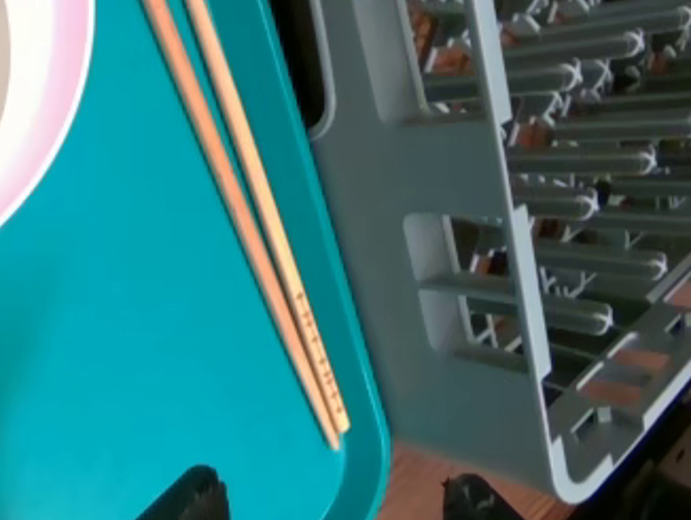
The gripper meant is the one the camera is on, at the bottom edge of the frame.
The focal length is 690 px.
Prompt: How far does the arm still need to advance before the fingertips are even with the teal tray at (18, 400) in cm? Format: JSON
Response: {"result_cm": 11.0}

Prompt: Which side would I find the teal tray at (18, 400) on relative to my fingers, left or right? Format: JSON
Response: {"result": "left"}

